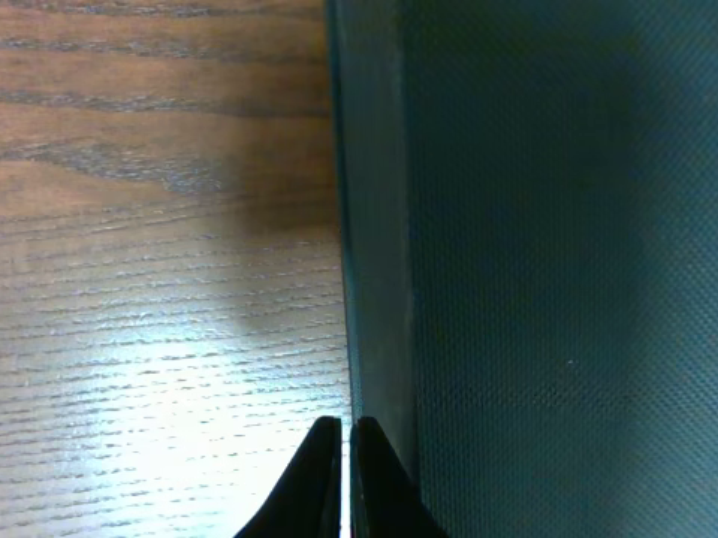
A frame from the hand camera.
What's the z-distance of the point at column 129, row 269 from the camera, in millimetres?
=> About 136 mm
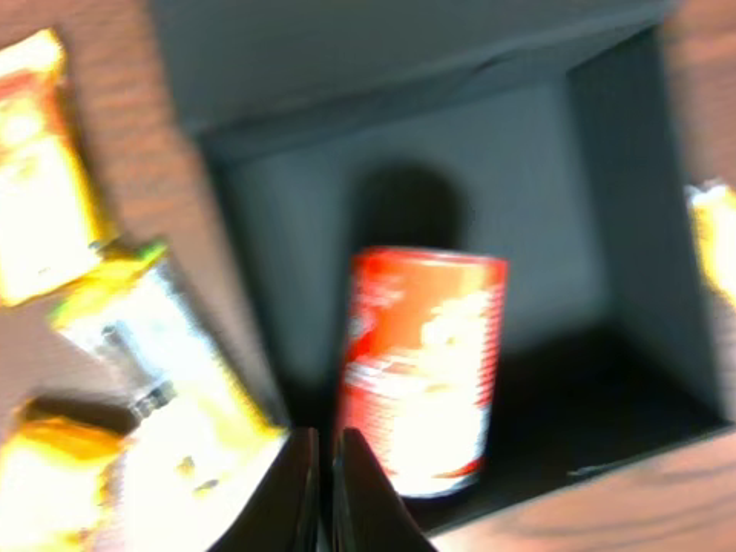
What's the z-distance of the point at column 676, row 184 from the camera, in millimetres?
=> About 222 mm
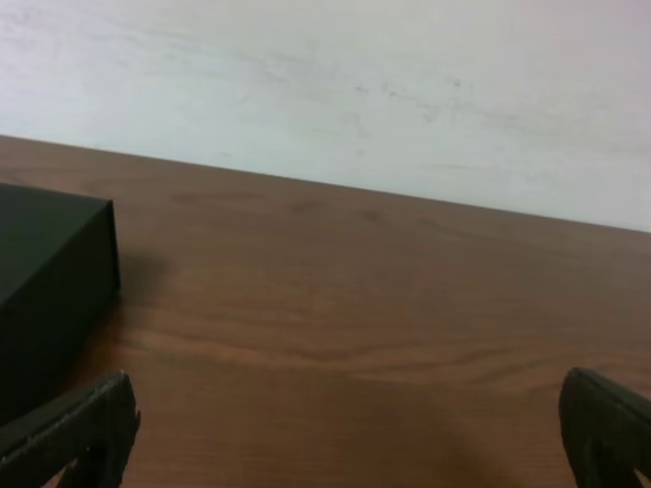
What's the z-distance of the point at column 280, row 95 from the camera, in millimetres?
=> About 581 mm
